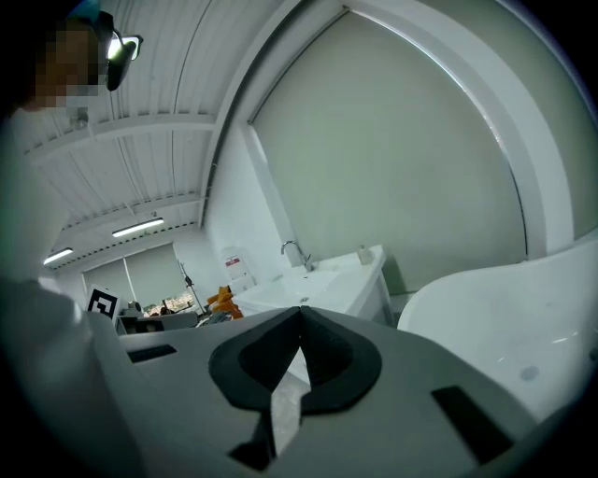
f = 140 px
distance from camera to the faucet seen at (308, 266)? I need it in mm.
Approximately 973 millimeters.
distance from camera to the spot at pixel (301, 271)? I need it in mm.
Approximately 1113 millimeters.
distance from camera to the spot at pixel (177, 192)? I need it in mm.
Approximately 2334 millimeters.
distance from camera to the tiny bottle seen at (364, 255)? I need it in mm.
Approximately 678 millimeters.
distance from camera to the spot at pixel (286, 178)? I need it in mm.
Approximately 1247 millimeters.
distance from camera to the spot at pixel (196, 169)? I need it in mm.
Approximately 2095 millimeters.
